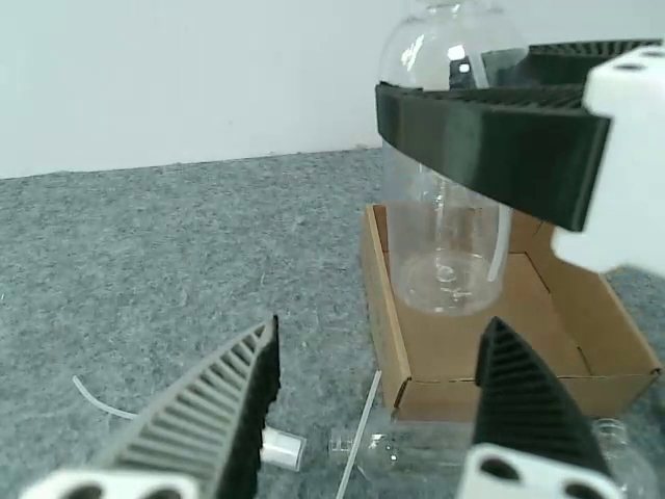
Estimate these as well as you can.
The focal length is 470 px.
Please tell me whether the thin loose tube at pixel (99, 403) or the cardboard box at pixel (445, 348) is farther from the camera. cardboard box
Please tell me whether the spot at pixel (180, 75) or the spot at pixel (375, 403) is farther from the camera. spot at pixel (180, 75)
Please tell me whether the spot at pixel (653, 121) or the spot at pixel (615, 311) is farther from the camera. spot at pixel (615, 311)
